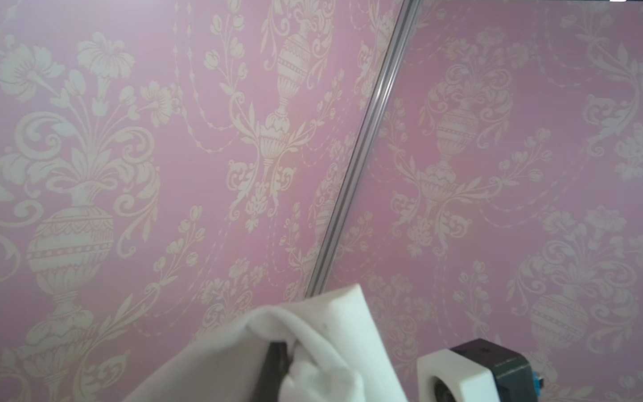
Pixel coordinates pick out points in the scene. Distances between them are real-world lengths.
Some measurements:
Operator: how far the spot at pixel (511, 310) from the spot at pixel (517, 267)
Robot: Just about 0.084 m.
Operator: The spot at pixel (433, 167) is how far from the spot at pixel (481, 190)?
Robot: Estimated: 0.107 m.
Operator: Compute the depth of the spot at pixel (433, 167) in camera coordinates.
Robot: Looks like 0.724 m.
Operator: What is the depth value of the spot at pixel (10, 138)?
Robot: I'd say 0.234 m.
Operator: How far is the spot at pixel (517, 267) from where the picture was taken?
Robot: Around 0.655 m.
Operator: Tell me which of the spot at pixel (348, 205) and the spot at pixel (481, 190) sits nearer to the lens.
Robot: Should be the spot at pixel (481, 190).
Operator: Find which of the spot at pixel (287, 342) and the spot at pixel (511, 310) lies farther from the camera.
Robot: That would be the spot at pixel (511, 310).
Operator: How far do you reckon the spot at pixel (287, 342) is from the spot at pixel (10, 138)?
Robot: Looks like 0.314 m.
